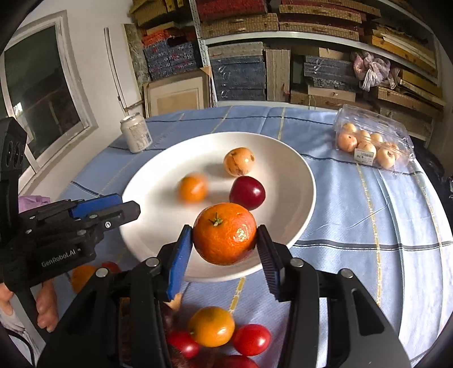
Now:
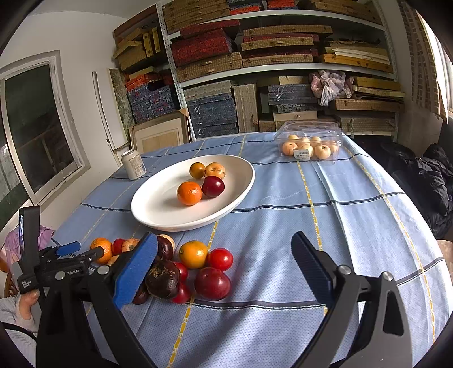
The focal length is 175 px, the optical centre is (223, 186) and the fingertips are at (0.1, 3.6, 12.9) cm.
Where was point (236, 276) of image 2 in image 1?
[268, 358]
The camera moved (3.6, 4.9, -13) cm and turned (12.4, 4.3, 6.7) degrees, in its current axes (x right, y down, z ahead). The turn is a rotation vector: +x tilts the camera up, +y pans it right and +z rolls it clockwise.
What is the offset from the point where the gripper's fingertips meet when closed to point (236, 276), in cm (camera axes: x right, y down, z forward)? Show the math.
In image 1: (268, 358)
Lens distortion: too large to triangulate
Estimated depth ≈ 19.0 cm
Right of the camera ≈ 1.5 cm
Down from the camera ≈ 10.9 cm
From the fingertips = (right, down, depth) - fingertips = (1.5, 10.9, 19.0) - (0.1, 3.6, 12.9) = (1.4, 7.3, 6.1) cm
Would closing now pinch that exact spot? no
